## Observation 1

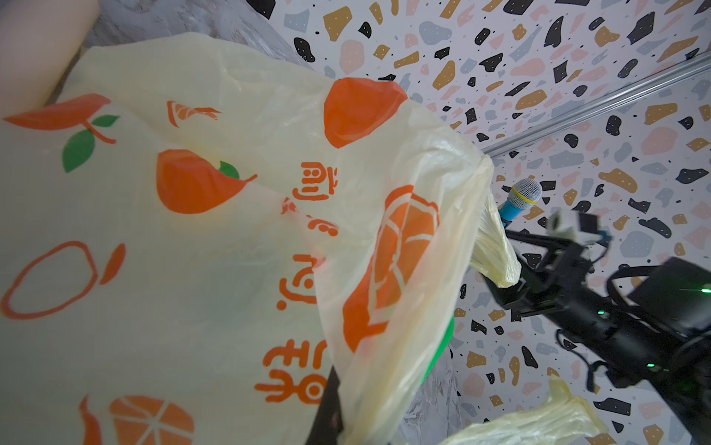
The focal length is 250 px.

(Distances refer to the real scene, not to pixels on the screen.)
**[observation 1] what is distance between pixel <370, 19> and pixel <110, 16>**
355 mm

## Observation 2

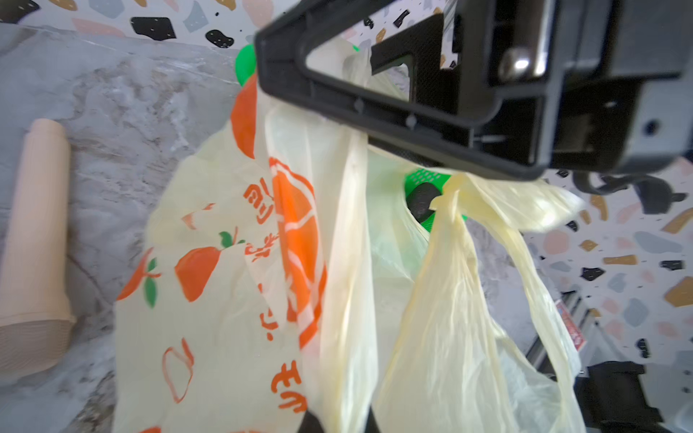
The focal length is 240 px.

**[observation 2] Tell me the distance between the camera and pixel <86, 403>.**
206 mm

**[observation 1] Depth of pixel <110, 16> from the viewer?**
220 mm

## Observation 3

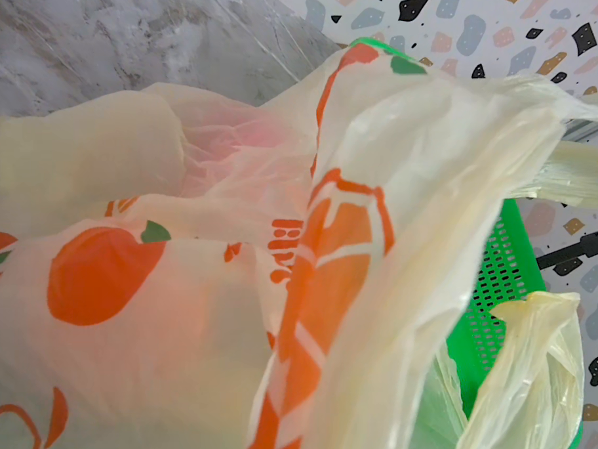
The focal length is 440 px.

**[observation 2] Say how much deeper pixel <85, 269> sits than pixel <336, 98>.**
168 mm

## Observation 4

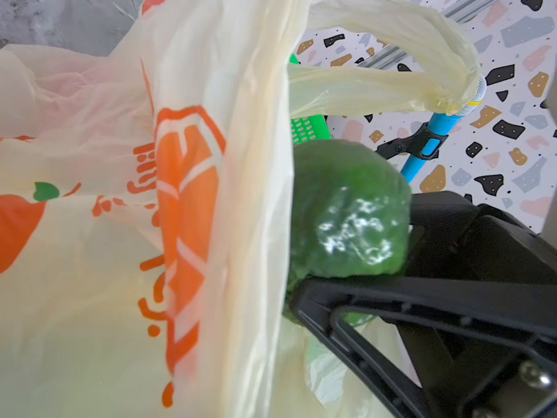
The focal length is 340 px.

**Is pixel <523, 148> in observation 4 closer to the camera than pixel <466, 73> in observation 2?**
nope

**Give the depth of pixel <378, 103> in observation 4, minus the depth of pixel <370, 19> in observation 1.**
-240 mm

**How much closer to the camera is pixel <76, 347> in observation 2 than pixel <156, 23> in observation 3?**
157 mm

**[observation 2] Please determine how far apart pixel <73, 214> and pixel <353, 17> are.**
344 mm

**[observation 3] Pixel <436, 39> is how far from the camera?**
620 mm

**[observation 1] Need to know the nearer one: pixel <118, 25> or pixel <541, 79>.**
pixel <118, 25>

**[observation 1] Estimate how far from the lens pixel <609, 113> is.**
640 mm

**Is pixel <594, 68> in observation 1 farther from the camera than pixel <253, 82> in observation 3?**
yep

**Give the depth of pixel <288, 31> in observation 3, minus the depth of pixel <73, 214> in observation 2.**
254 mm

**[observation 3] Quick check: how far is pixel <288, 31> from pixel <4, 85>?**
312 mm

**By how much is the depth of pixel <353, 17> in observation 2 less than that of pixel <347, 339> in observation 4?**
57 mm

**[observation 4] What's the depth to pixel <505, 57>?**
734 mm

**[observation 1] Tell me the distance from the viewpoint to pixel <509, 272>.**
274 mm

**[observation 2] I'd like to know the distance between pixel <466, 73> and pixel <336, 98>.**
35 mm

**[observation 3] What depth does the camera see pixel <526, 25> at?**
616 mm

